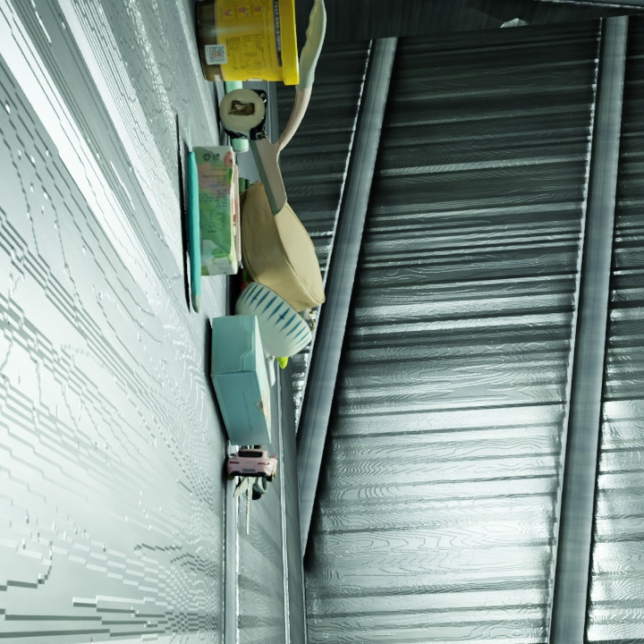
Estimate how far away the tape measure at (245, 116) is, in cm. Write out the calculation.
Opposite edges: (242, 88), (242, 137)
Physical size parallel to the image plane ≈ 6.7 cm
Apparent size = 137 - 88 = 49 px
Focal length ≈ 820 px
Distance = focal length × physical size / apparent size = 820 × 6.7 / 49 = 112.1 cm
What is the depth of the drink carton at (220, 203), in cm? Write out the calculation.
Opposite edges: (215, 146), (224, 275)
Physical size parallel to the image plane ≈ 12.9 cm
Apparent size = √((224 - 215)² + (275 - 146)²) = 129 px
Distance = focal length × physical size / apparent size = 820 × 12.9 / 129 = 82.0 cm
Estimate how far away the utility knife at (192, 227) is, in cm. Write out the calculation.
Opposite edges: (192, 148), (195, 312)
Physical size parallel to the image plane ≈ 15.1 cm
Apparent size = √((195 - 192)² + (312 - 148)²) = 164 px
Distance = focal length × physical size / apparent size = 820 × 15.1 / 164 = 75.5 cm
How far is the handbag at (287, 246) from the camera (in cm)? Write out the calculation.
Opposite edges: (261, 182), (296, 311)
Physical size parallel to the image plane ≈ 19.4 cm
Apparent size = √((296 - 261)² + (311 - 182)²) = 134 px
Distance = focal length × physical size / apparent size = 820 × 19.4 / 134 = 118.7 cm
